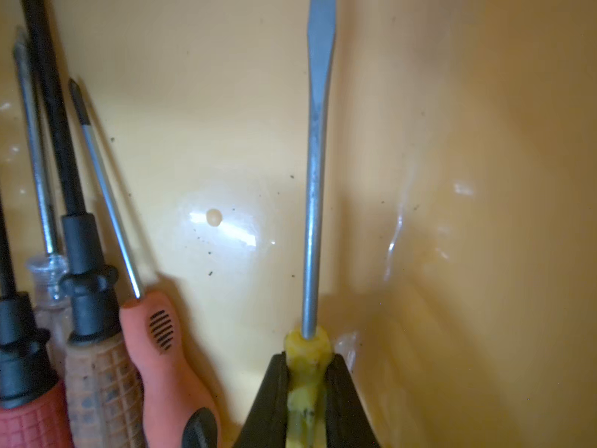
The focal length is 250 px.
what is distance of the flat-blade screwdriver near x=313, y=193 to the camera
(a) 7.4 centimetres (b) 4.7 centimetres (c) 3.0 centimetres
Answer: a
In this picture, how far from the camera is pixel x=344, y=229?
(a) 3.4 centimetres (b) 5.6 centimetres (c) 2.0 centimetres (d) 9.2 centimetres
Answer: d
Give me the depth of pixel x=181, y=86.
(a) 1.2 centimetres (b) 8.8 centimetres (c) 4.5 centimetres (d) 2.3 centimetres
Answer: b
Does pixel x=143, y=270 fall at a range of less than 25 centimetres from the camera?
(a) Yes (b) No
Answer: a
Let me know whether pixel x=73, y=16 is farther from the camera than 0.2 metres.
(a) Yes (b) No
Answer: b
